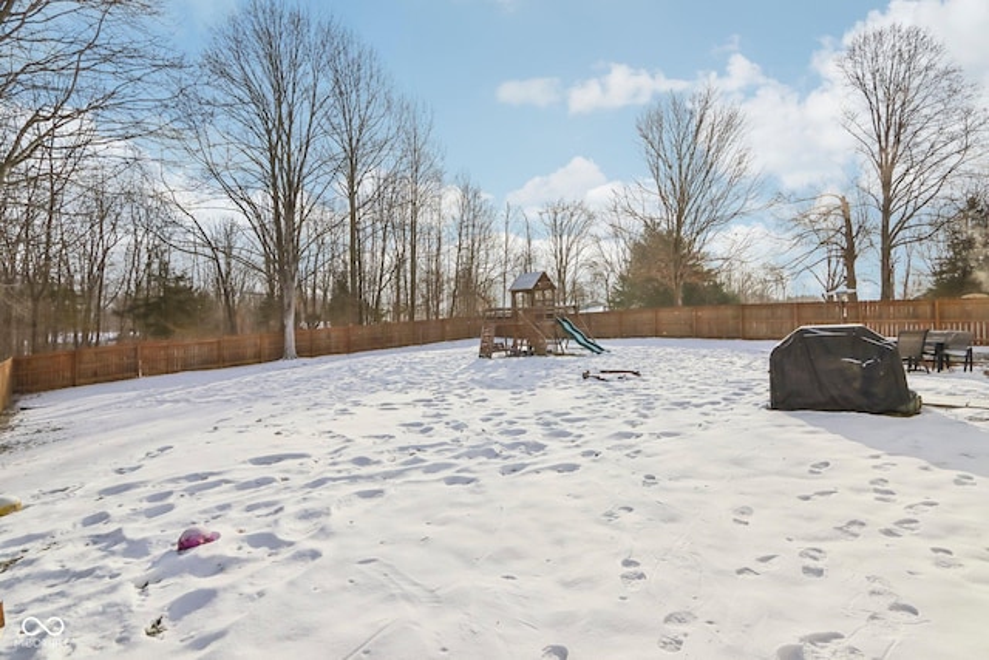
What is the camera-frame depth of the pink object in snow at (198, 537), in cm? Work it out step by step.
Edges: (176, 547), (219, 533)
Physical size across the view ≈ 27.2 cm
Size in the image = sqrt((219 - 176)^2 + (547 - 533)^2) = 45 px
Focal length ≈ 460 px
Distance from the camera = focal length * physical size / size in the image = 460 * 27.2 / 45 = 278.0 cm
